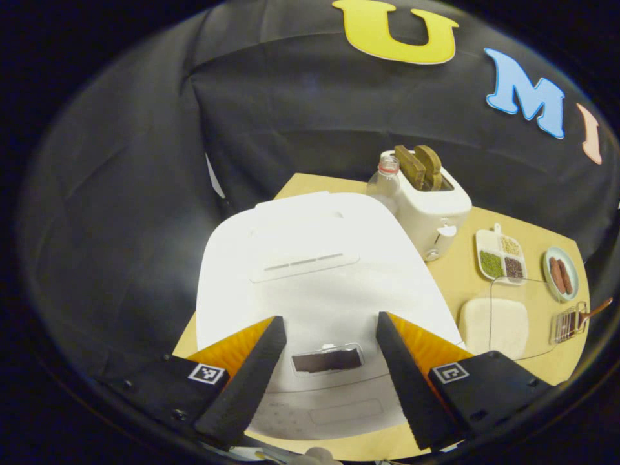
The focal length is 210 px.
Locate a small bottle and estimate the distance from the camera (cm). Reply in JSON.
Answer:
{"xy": [383, 184], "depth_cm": 30.2}

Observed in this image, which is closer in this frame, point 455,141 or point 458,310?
point 458,310

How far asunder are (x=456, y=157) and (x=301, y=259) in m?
0.61

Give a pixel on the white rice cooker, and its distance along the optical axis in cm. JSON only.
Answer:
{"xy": [310, 271], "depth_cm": 20.6}

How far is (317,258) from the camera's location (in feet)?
0.71

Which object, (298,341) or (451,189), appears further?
(451,189)

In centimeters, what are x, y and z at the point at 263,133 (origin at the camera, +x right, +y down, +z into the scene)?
(-16.9, -38.4, 62.1)

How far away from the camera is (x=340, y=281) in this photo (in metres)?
0.19

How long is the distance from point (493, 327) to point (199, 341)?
445 millimetres

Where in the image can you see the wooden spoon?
[598,310]

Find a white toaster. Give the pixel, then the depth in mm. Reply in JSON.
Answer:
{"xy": [433, 203], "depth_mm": 275}

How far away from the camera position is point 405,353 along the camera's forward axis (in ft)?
0.28

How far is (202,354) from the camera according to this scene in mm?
86

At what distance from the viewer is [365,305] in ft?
0.55

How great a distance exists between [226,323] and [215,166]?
2.661 feet

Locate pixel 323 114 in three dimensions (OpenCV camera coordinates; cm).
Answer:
(3.0, -40.1, 52.3)

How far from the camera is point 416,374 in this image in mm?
65

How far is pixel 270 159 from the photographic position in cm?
70.0

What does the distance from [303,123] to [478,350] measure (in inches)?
30.43

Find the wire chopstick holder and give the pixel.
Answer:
[564,325]

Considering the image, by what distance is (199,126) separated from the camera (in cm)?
60.7

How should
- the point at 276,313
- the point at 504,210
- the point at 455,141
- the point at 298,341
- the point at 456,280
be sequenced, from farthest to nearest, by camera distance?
the point at 504,210 > the point at 455,141 > the point at 456,280 > the point at 276,313 > the point at 298,341
